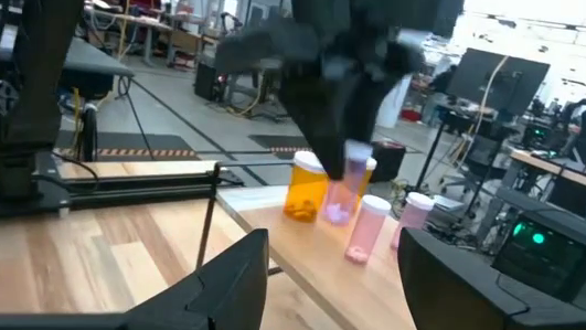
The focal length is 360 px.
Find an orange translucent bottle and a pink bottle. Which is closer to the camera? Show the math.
Orange translucent bottle: at (309, 177), depth ≈ 36.5 cm
Pink bottle: at (375, 206), depth ≈ 31.6 cm
Depths: 31.6 < 36.5
Closer to the camera: pink bottle
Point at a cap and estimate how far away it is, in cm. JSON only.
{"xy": [419, 201], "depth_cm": 35.9}
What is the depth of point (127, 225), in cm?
54.3
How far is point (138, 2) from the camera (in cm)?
473.9
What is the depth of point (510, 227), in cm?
267.2
